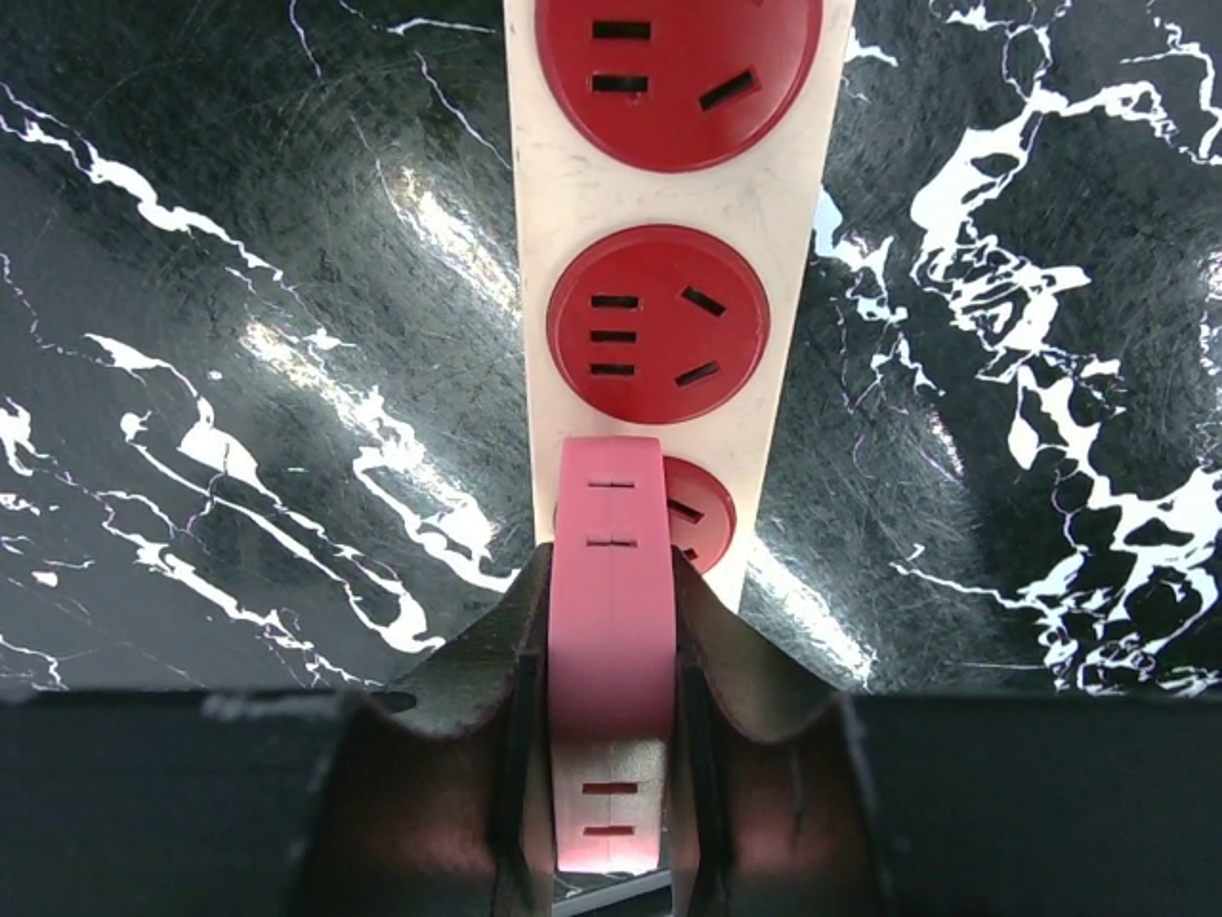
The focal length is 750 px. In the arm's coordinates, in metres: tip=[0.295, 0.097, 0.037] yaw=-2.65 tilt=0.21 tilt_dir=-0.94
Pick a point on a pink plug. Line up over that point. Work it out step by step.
Pink plug: at (611, 507)
Spot straight below the gripper: (609, 563)
Gap right in the image ≈ 0.002 m
Gap up in the image ≈ 0.026 m
Image right, in the arm's axes = (cos(yaw), sin(yaw)) = (cos(-2.65), sin(-2.65)) = (-0.882, -0.472)
Image up, in the arm's axes = (-sin(yaw), cos(yaw)) = (0.472, -0.882)
Move = gap right × image right + gap up × image up = 0.002 × (-0.882, -0.472) + 0.026 × (0.472, -0.882) = (0.011, -0.024) m
New position = tip + move = (0.295, 0.097) + (0.011, -0.024) = (0.306, 0.073) m
Length of the move = √(0.011² + (-0.024)²) = 0.026 m
Already lined up (within 0.02 m)? 0.026 ≥ 0.02, so no
